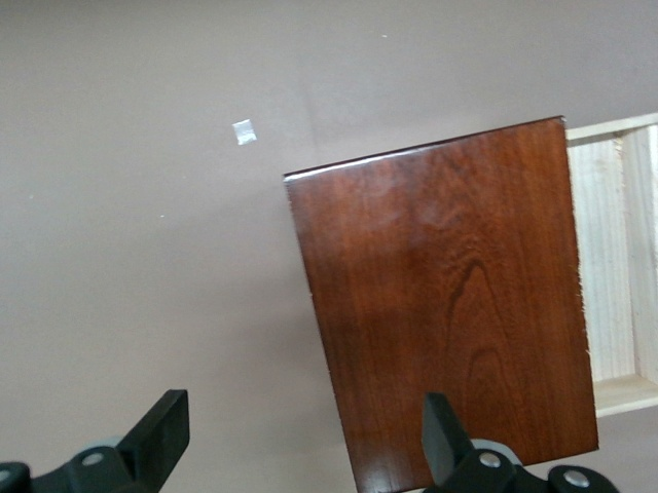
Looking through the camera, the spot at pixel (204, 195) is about 22 inches away.
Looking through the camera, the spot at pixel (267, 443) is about 25 inches away.
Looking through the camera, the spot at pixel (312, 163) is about 22 inches away.
